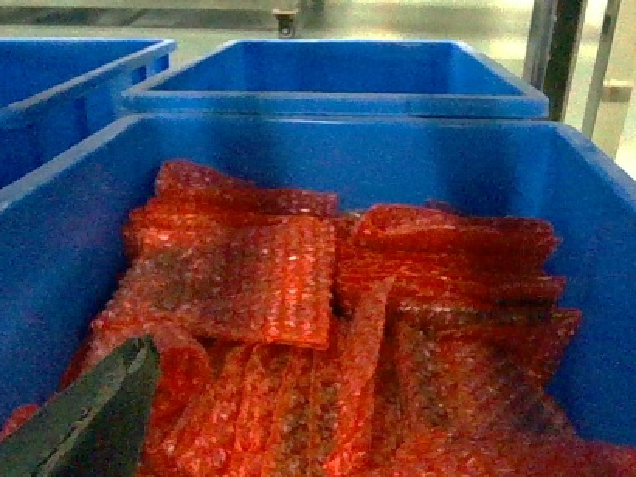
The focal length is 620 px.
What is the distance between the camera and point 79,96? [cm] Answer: 63.8 centimetres
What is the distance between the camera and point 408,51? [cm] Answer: 91.4 centimetres
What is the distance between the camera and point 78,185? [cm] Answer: 39.3 centimetres
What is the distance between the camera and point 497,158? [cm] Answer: 49.5 centimetres
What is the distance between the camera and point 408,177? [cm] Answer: 50.7 centimetres
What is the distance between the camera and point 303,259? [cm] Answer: 40.3 centimetres
